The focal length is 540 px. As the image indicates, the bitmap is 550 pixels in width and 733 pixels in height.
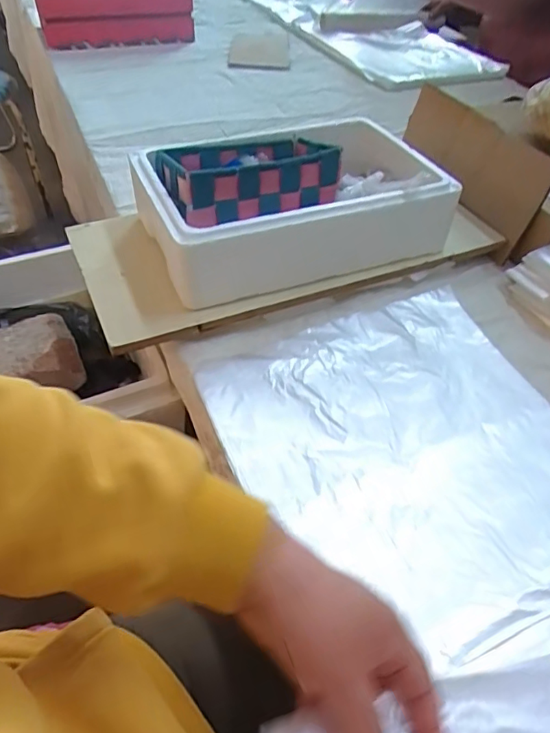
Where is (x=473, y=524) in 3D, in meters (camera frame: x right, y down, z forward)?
(0.155, 0.124, 0.424)

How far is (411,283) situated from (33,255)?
0.52 m

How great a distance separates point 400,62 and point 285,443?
98.5 cm

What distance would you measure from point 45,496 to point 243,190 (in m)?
0.39

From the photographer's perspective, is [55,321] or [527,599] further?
[55,321]

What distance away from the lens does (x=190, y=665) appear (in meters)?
0.45

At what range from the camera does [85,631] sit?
1.189 feet

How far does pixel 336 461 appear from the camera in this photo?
1.509ft

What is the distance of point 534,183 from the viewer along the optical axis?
618 mm

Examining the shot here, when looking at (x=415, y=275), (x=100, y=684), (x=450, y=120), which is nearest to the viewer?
(x=100, y=684)

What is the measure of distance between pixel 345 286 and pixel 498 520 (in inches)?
11.42

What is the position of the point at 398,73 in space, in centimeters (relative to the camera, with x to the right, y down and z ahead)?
(24.6, -58.4, 107.9)

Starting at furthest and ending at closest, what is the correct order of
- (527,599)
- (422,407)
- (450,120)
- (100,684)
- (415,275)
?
(450,120)
(415,275)
(422,407)
(527,599)
(100,684)

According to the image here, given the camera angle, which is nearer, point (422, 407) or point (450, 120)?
point (422, 407)

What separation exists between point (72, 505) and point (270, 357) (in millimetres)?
288

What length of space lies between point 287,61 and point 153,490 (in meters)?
1.09

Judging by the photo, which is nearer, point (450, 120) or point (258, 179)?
point (258, 179)

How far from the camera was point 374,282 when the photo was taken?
61.5 cm

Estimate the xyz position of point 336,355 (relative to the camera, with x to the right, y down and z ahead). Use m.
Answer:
(0.062, -0.011, 0.548)

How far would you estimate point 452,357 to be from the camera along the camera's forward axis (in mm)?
551

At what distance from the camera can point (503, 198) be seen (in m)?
0.66

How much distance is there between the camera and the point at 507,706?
329mm

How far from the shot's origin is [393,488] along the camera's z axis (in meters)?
0.44
